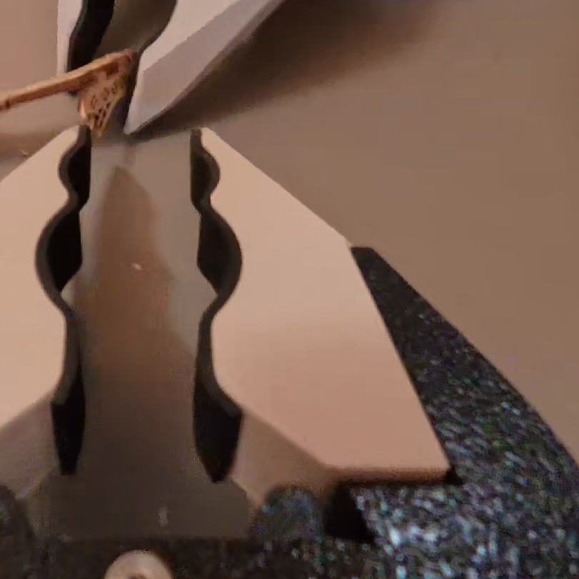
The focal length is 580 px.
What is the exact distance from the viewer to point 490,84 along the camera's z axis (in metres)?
0.198

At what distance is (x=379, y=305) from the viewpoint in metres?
0.092

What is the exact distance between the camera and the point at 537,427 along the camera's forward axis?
8.1 centimetres

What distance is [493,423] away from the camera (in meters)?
0.080

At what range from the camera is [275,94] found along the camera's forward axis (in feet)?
0.590
